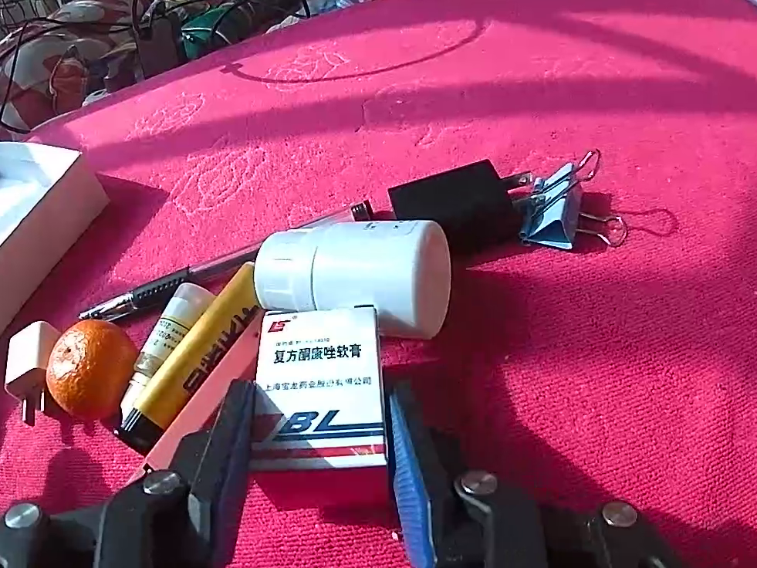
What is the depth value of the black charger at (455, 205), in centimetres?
~15.6 cm

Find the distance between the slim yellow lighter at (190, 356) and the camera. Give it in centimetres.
~15.1 cm

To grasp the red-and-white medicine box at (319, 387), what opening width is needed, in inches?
~1.2 in

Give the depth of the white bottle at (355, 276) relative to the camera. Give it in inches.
~5.2 in

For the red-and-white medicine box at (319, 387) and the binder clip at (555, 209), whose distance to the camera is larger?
the binder clip

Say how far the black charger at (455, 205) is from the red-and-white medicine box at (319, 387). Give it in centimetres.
~8.0 cm

